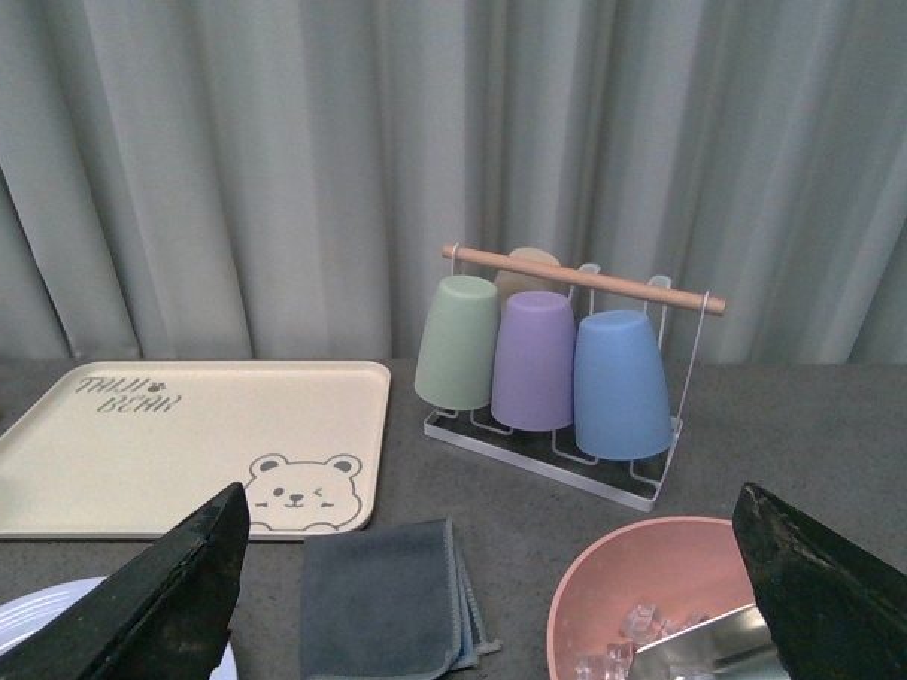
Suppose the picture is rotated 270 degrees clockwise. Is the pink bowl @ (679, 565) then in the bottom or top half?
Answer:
top
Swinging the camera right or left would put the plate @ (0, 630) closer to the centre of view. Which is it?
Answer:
left
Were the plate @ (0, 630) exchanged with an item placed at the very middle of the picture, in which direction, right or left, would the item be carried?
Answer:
left
